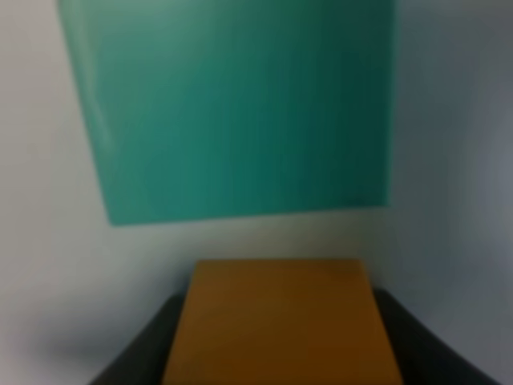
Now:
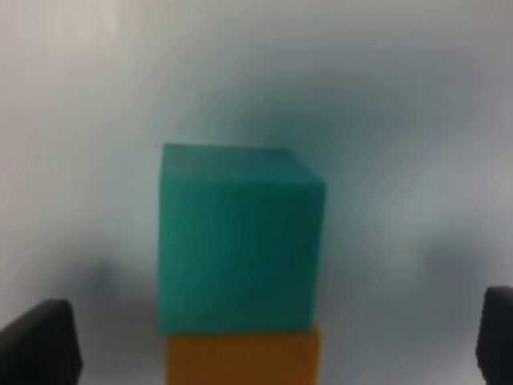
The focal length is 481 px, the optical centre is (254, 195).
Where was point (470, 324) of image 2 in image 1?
out of view
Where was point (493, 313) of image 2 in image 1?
on the gripper
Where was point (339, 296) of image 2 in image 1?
[449, 192]
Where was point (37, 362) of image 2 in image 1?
on the gripper
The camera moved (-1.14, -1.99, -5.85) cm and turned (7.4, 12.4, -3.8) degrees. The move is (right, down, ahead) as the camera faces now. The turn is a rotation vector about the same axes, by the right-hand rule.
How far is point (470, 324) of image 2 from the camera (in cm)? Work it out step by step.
Same point in image 1: out of view, so can't triangulate
Depth ≈ 18.8 cm
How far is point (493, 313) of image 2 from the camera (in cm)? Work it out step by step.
Same point in image 1: it moves with the camera, so can't triangulate
Depth ≈ 11.2 cm
